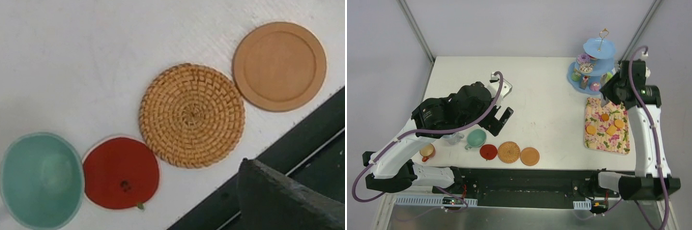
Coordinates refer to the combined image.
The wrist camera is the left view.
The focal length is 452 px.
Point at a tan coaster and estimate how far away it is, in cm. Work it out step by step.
Pixel: (279, 64)
Edges: (232, 67), (326, 67)
Apparent size = 326 - 232 = 94 px
Real size ≈ 9.2 cm
Depth = focal length · real size / apparent size = 452 · 9.2 / 94 = 44.2 cm
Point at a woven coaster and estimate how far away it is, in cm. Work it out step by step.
Pixel: (192, 115)
Edges: (154, 79), (228, 153)
Apparent size = √((228 - 154)² + (153 - 79)²) = 105 px
Real size ≈ 10.8 cm
Depth = focal length · real size / apparent size = 452 · 10.8 / 105 = 46.5 cm
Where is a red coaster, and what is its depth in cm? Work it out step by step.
Pixel: (121, 174)
Edges: (121, 137), (121, 209)
Apparent size = 209 - 137 = 72 px
Real size ≈ 7.8 cm
Depth = focal length · real size / apparent size = 452 · 7.8 / 72 = 49.0 cm
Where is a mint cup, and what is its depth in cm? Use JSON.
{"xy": [40, 179], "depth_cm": 49.1}
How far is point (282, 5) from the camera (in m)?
0.46
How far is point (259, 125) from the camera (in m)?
0.46
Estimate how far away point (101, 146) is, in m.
0.49
